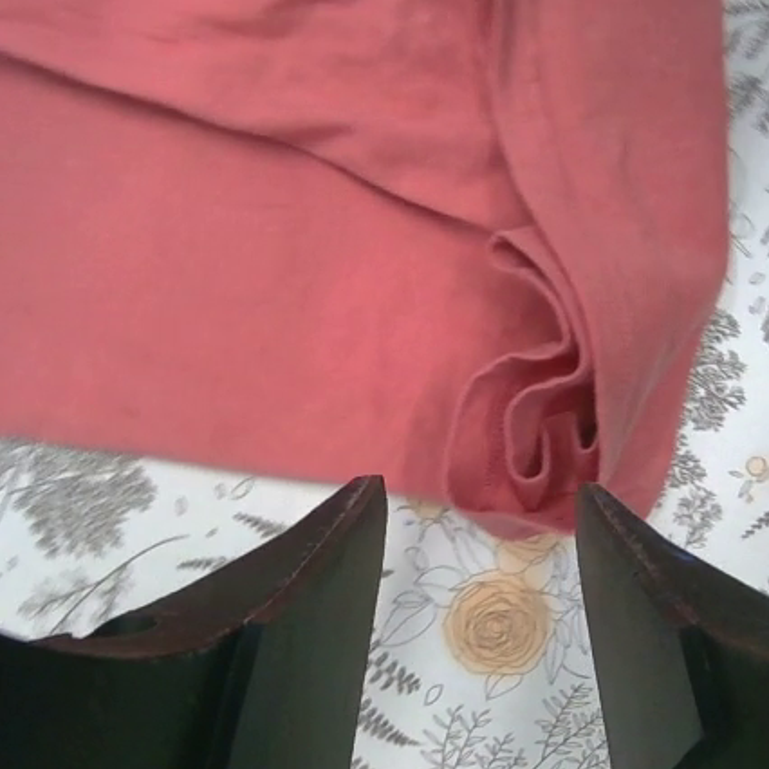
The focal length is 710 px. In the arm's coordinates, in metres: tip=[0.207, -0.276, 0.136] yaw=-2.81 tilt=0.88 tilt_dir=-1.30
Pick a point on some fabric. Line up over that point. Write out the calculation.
Fabric: pixel (399, 215)
Spot straight below the gripper: (462, 465)
Gap right in the picture ≈ -0.023 m
Gap up in the picture ≈ 0.087 m
Picture right, in the arm's axes = (cos(yaw), sin(yaw)) = (cos(-2.81), sin(-2.81)) = (-0.946, -0.326)
Picture up, in the arm's axes = (-sin(yaw), cos(yaw)) = (0.326, -0.946)
Move = gap right × picture right + gap up × picture up = -0.023 × (-0.946, -0.326) + 0.087 × (0.326, -0.946) = (0.050, -0.075) m
Target = tip + move = (0.207, -0.276) + (0.050, -0.075) = (0.257, -0.351) m
Distance to move = √(0.050² + (-0.075)²) = 0.090 m
Already lined up (within 0.02 m)? 0.090 ≥ 0.02, so no
